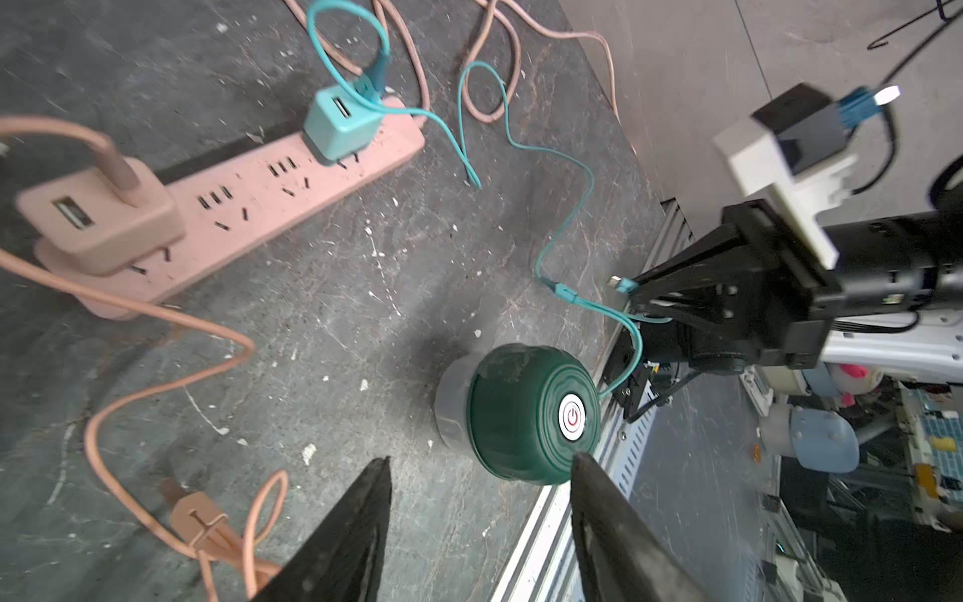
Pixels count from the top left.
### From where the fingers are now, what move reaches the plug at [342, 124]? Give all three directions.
8 cm left / 8 cm up / 16 cm forward

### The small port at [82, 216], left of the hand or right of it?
Left

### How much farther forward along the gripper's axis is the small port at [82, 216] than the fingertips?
6 cm

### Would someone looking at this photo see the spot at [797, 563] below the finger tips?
Yes

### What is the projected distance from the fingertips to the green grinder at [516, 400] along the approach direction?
9 cm

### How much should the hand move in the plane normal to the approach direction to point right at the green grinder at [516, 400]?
2 cm right / 6 cm down

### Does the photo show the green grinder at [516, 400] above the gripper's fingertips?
Yes

